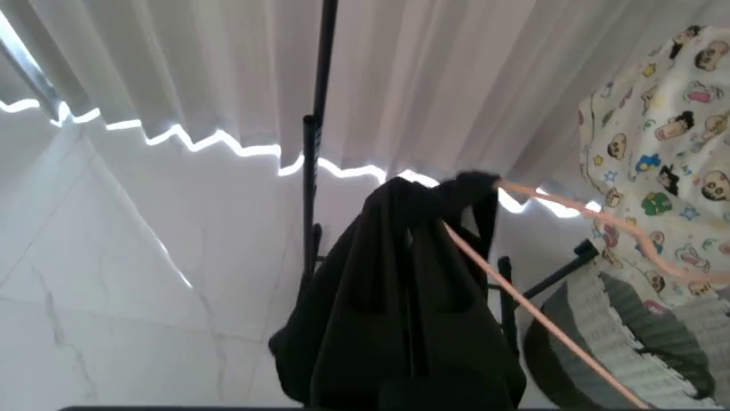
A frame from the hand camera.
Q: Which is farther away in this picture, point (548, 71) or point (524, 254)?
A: Point (524, 254).
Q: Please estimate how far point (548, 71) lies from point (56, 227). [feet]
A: Roughly 5.4 feet.
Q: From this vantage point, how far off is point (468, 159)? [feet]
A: Roughly 4.8 feet.
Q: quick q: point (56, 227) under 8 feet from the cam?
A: Yes.
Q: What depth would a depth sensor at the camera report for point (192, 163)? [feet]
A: Roughly 4.6 feet.
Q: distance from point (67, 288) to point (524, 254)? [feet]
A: Roughly 5.2 feet.
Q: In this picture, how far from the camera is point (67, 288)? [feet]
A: Roughly 3.7 feet.
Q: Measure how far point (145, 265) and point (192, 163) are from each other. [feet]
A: Roughly 1.4 feet.
